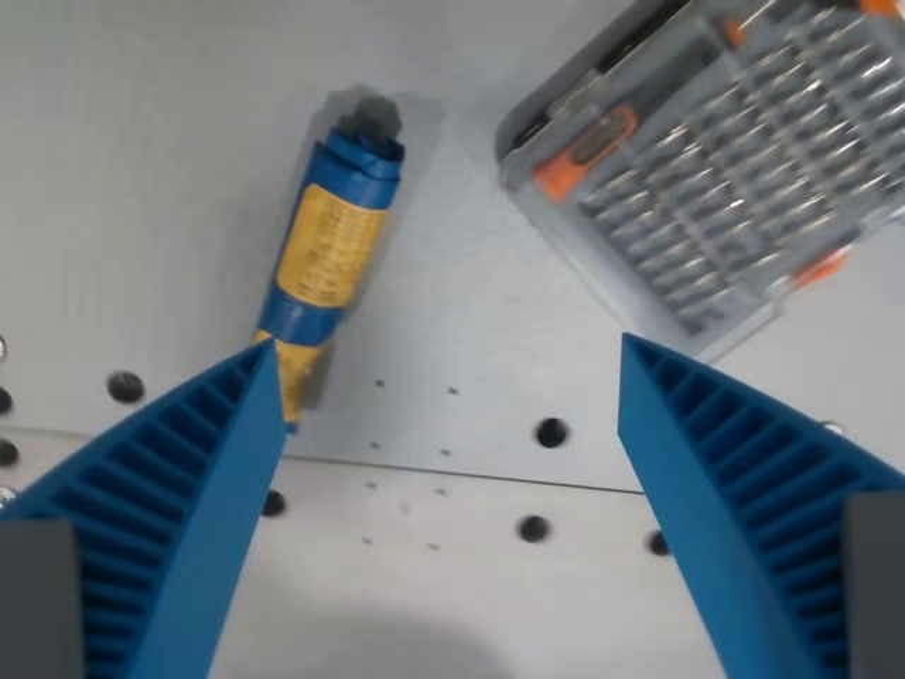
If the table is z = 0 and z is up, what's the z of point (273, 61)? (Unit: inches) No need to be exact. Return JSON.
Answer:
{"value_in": 0}
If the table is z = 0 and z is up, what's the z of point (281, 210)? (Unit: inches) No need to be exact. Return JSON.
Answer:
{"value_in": 0}
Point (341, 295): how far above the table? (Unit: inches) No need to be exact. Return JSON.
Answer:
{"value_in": 1}
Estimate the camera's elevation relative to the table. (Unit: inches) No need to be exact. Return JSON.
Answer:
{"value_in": 14}
